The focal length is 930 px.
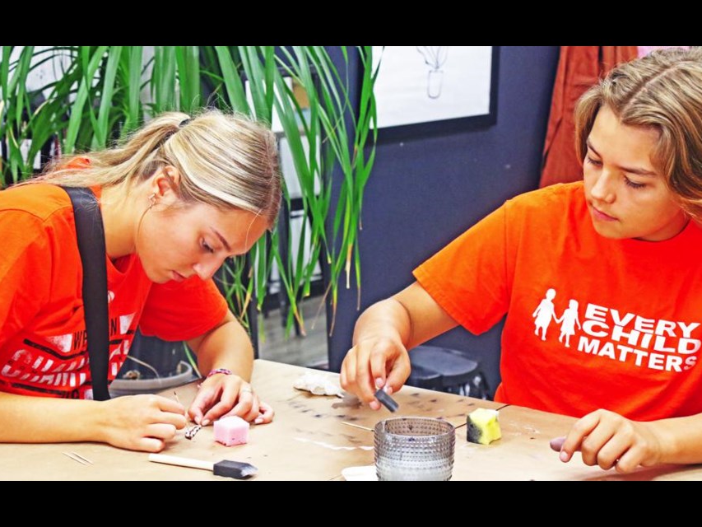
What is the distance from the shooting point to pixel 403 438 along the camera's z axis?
125cm

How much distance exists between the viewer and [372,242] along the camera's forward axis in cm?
313

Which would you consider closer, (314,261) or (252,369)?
(252,369)

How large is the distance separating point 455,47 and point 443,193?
0.50 m

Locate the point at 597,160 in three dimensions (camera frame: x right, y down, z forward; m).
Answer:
(0.42, -0.18, 1.59)

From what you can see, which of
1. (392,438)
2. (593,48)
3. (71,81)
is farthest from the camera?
(593,48)

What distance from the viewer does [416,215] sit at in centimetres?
323

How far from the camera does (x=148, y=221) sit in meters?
1.57

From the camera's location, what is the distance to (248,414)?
5.10ft

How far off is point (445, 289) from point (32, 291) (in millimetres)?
772

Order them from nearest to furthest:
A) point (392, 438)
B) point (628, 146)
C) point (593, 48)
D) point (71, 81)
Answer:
point (392, 438) → point (628, 146) → point (71, 81) → point (593, 48)

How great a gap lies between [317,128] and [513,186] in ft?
4.27

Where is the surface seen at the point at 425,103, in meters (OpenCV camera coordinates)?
(0.25, -0.54, 3.12)

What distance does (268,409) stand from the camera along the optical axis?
158 centimetres

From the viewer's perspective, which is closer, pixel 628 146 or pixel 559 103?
pixel 628 146

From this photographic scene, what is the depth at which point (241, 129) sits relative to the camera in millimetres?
1606

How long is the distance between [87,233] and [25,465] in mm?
395

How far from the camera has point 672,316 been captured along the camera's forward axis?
1657mm

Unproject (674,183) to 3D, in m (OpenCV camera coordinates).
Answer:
(0.54, -0.13, 1.55)

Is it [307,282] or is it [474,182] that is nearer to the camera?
[307,282]

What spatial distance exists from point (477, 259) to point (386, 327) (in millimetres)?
255

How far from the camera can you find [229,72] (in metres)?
2.20

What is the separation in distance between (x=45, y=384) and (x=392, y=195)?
5.79 ft
